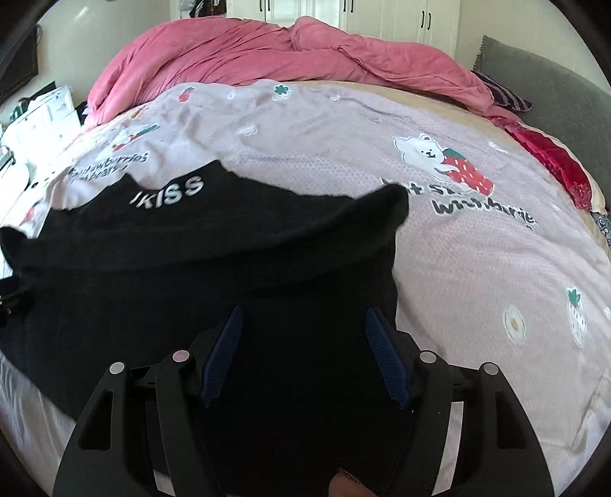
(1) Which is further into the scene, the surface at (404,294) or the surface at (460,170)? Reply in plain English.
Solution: Between the surface at (404,294) and the surface at (460,170), the one lying at greater depth is the surface at (460,170).
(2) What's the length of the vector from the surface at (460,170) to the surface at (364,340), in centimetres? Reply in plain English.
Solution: The surface at (460,170) and the surface at (364,340) sit about 28.7 centimetres from each other.
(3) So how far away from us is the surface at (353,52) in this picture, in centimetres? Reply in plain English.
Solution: The camera is separated from the surface at (353,52) by 62.6 centimetres.
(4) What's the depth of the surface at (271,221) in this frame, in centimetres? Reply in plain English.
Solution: The surface at (271,221) appears at a camera distance of 17.2 centimetres.
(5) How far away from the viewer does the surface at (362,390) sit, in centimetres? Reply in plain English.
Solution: The estimated depth of the surface at (362,390) from the camera is 10.7 centimetres.
